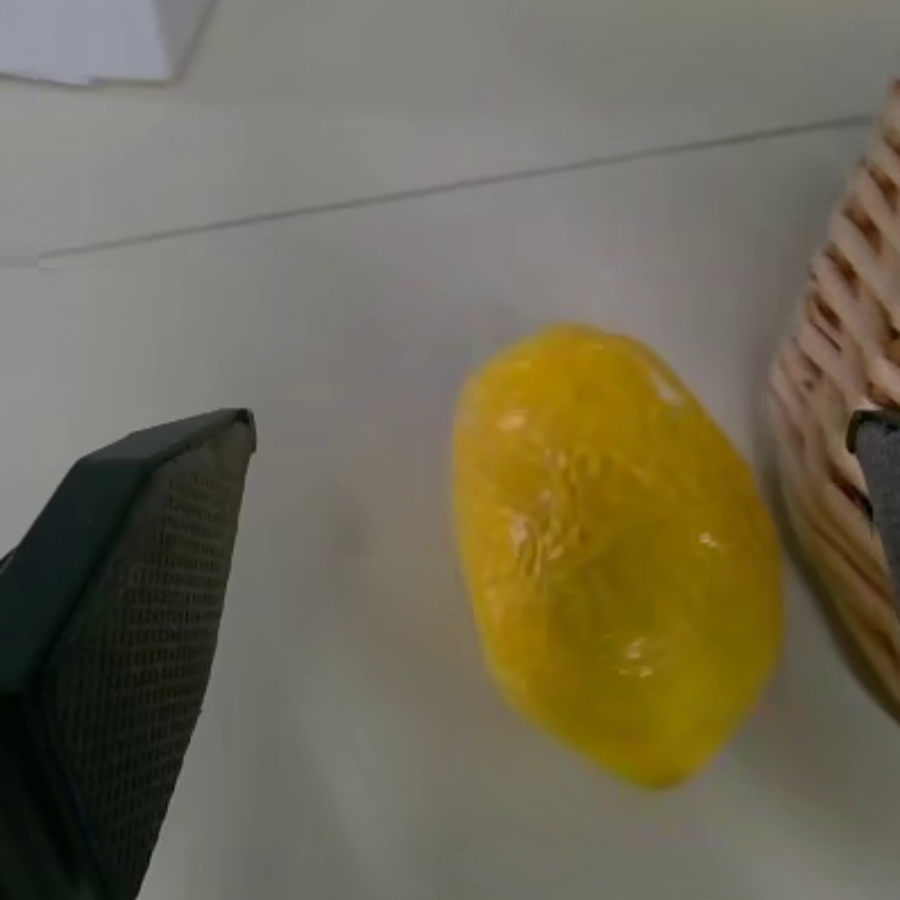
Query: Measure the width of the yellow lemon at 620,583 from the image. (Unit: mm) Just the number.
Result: 47
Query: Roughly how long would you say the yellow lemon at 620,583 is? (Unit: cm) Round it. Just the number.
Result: 7
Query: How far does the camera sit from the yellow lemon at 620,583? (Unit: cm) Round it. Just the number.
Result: 13
